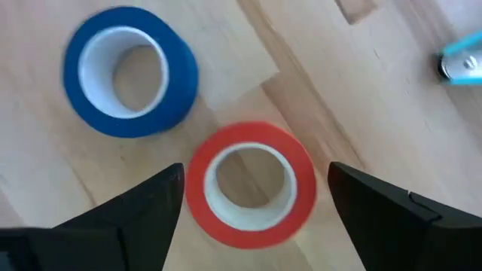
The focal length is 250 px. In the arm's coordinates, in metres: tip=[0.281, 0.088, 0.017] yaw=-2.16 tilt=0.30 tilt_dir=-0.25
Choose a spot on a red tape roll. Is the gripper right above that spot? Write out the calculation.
Red tape roll: pixel (246, 228)
Spot straight below the gripper: (264, 163)
Error right in the picture ~ -0.007 m
Error up in the picture ~ -0.023 m
Picture right, in the arm's axes = (cos(yaw), sin(yaw)) = (cos(-2.16), sin(-2.16)) = (-0.556, -0.831)
Picture up, in the arm's axes = (-sin(yaw), cos(yaw)) = (0.831, -0.556)
Move = error right * picture right + error up * picture up = -0.007 * (-0.556, -0.831) + (-0.023) * (0.831, -0.556) = (-0.015, 0.019) m
Target = tip + move = (0.281, 0.088) + (-0.015, 0.019) = (0.266, 0.107) m
Length of the move = sqrt((-0.015)**2 + 0.019**2) = 0.024 m
Lined up (within 0.02 m)? 0.024 >= 0.02, so no
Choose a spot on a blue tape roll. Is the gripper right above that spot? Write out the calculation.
Blue tape roll: pixel (129, 18)
Spot straight below the gripper: (264, 163)
Error right in the picture ~ -0.061 m
Error up in the picture ~ 0.071 m
Picture right, in the arm's axes = (cos(yaw), sin(yaw)) = (cos(-2.16), sin(-2.16)) = (-0.556, -0.831)
Picture up, in the arm's axes = (-sin(yaw), cos(yaw)) = (0.831, -0.556)
Move = error right * picture right + error up * picture up = -0.061 * (-0.556, -0.831) + 0.071 * (0.831, -0.556) = (0.093, 0.011) m
Target = tip + move = (0.281, 0.088) + (0.093, 0.011) = (0.374, 0.099) m
Length of the move = sqrt(0.093**2 + 0.011**2) = 0.094 m
Lined up (within 0.02 m)? 0.094 >= 0.02, so no
